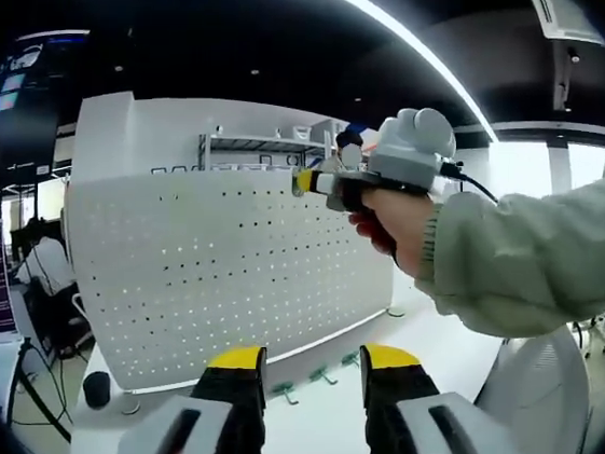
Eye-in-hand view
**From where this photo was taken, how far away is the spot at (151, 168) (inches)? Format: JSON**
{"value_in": 87.7}

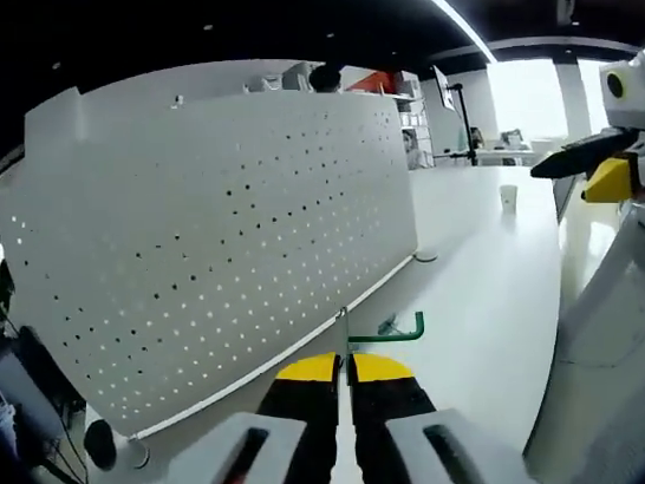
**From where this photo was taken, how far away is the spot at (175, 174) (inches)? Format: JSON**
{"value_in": 9.2}

